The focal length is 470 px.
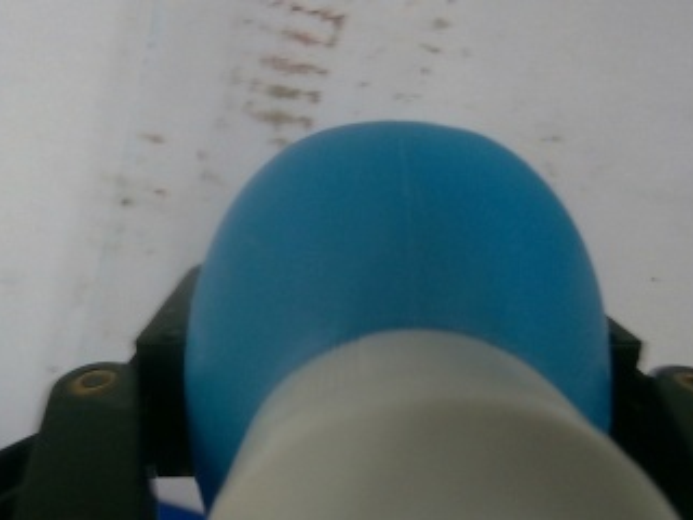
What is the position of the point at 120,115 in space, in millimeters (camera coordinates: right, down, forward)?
(-101, -64, 203)

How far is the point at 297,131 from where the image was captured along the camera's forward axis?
0.205 m

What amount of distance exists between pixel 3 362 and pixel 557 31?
0.299 meters

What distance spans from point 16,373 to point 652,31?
0.330 m

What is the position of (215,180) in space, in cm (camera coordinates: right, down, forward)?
(-5.9, -3.6, 20.8)

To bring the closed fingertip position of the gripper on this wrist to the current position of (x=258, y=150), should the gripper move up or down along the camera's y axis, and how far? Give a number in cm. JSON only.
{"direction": "up", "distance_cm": 5.6}

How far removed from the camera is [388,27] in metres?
0.198

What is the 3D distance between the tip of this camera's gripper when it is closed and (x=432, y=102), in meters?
0.122

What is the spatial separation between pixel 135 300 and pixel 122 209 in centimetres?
4.3

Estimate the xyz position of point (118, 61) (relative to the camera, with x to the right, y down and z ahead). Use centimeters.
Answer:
(-10.0, -8.7, 19.9)

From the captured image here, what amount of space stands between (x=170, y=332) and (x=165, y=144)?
13.7 centimetres

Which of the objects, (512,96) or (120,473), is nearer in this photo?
(120,473)

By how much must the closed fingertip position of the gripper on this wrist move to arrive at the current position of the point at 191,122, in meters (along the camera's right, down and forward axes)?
(-0.071, -0.068, 0.090)

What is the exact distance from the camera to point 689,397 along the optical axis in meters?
0.081

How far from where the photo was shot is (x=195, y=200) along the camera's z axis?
0.689 feet

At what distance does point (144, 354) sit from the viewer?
90 mm

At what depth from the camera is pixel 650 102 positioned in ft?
0.675

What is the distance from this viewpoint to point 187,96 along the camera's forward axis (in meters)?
0.202

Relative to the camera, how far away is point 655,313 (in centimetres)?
22.4

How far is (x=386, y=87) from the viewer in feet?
0.664

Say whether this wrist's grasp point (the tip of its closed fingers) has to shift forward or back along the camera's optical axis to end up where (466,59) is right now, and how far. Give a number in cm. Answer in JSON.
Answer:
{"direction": "forward", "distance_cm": 8.7}

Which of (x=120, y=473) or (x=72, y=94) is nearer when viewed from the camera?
(x=120, y=473)

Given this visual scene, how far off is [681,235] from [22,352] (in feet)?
1.033
